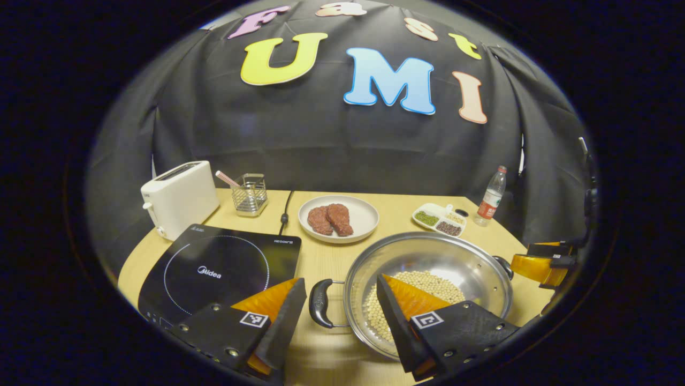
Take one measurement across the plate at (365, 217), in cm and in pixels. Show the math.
Actual size ~ 21.7 cm
Edges: (299, 219), (379, 219)
Apparent size = 379 - 299 = 80 px
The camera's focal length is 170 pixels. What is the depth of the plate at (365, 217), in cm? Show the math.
Depth = focal length * actual size / apparent size = 170 * 21.7 / 80 = 46.1 cm
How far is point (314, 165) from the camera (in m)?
0.632
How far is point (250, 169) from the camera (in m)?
0.612
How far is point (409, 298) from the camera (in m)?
0.099
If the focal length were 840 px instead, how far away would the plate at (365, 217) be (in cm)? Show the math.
Depth = focal length * actual size / apparent size = 840 * 21.7 / 80 = 227.8 cm
